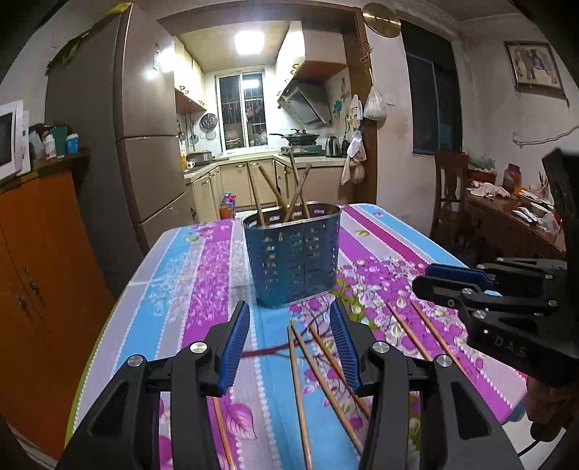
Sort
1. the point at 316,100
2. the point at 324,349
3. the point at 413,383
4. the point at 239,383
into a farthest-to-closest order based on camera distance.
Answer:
the point at 316,100 > the point at 324,349 > the point at 239,383 > the point at 413,383

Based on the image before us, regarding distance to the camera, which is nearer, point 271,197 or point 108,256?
point 108,256

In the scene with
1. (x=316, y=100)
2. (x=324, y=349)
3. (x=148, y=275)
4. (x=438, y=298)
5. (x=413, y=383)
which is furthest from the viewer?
(x=316, y=100)

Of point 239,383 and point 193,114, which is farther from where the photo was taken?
point 193,114

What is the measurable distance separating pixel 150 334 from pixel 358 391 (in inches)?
14.26

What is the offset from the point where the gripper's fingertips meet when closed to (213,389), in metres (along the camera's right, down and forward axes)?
(-0.027, 0.016, -0.066)

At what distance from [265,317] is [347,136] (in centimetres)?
191.4

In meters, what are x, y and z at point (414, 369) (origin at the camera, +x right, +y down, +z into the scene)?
(0.048, 0.047, 0.066)

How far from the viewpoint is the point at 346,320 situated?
3.93 inches

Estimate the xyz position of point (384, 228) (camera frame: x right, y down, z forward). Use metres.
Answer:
(0.279, -0.052, 0.608)

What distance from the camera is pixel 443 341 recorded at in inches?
9.51

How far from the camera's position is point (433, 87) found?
130.6cm

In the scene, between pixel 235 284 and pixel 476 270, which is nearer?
pixel 476 270

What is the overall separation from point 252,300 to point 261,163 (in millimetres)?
2954

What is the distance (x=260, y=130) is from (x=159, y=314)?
3.648 meters

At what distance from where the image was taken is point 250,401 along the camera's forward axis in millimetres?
211

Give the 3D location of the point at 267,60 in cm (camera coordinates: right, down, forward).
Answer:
(-32.3, -280.8, 249.7)

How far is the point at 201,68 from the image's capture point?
2.341 m

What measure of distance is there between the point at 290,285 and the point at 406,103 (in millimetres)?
1769

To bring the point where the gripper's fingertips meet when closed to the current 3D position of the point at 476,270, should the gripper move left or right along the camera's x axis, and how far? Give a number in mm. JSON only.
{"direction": "right", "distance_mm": 137}

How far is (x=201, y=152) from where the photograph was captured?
2.683m

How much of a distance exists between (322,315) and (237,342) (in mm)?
256

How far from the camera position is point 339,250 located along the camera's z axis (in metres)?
0.511

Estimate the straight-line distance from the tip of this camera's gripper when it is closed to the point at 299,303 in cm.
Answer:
24.1

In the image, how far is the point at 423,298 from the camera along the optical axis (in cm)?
13.8

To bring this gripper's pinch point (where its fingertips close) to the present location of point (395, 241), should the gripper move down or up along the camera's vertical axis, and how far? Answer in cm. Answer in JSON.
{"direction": "up", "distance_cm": 4.7}

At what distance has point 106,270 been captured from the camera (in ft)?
2.631
